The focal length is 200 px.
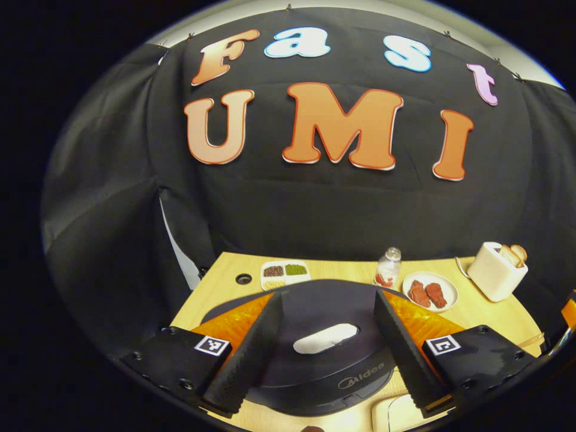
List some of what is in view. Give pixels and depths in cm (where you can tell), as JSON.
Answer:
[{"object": "little bottle", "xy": [388, 267], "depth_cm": 39.6}, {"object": "rice cooker", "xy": [325, 354]}, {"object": "white toaster", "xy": [498, 270]}]

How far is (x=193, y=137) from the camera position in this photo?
620 millimetres

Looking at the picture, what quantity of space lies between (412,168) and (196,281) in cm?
121.5

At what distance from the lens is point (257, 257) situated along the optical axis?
71.0cm

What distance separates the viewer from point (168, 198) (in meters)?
0.78

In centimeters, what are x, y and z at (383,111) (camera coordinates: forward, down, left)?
(44.5, -36.4, -26.8)

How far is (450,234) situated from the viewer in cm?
57.0

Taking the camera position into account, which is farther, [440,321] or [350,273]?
[350,273]

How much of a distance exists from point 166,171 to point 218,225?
1.227 feet

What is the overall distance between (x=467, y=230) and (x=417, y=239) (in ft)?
0.84

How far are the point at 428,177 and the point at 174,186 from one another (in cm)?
101.7

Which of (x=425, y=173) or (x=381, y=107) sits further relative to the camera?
(x=425, y=173)

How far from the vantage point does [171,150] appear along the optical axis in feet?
2.21

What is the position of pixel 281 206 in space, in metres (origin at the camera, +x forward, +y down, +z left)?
(0.668, -0.039, 0.025)

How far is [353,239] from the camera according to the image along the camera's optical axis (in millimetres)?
668

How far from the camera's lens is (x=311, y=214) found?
0.66 metres

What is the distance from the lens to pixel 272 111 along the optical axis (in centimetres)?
52.0
